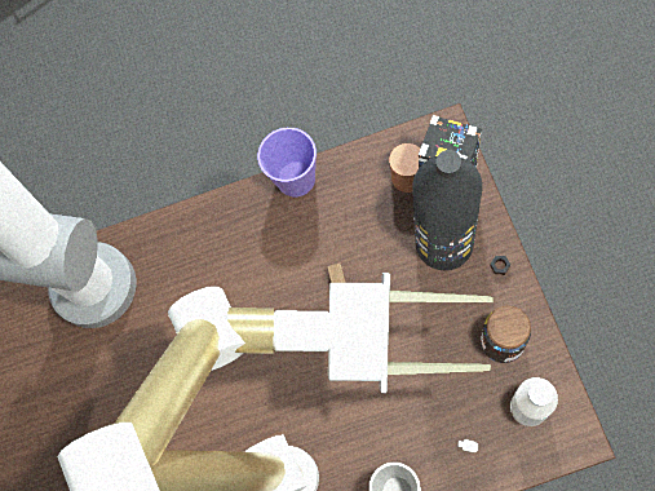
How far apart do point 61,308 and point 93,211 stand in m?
0.838

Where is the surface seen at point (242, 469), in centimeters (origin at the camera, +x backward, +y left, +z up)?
(-92.5, 9.1, -23.9)

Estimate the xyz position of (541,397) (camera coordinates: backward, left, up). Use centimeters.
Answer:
(-109.5, -27.1, -19.2)

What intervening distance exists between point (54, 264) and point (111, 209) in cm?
101.5

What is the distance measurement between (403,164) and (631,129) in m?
0.961

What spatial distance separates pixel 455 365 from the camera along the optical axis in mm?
950

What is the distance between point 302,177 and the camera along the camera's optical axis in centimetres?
127.6

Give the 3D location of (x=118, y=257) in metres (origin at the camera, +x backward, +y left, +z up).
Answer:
(-1.328, 0.323, -0.019)

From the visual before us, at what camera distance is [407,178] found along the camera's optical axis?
1.294m

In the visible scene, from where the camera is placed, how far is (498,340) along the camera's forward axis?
1155 millimetres

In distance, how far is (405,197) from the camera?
52.91 inches

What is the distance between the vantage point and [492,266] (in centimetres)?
128.0

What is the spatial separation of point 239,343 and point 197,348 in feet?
0.201

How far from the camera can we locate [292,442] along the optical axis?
1.247 metres

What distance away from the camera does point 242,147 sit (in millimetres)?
2122

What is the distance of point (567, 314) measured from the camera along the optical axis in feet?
6.255
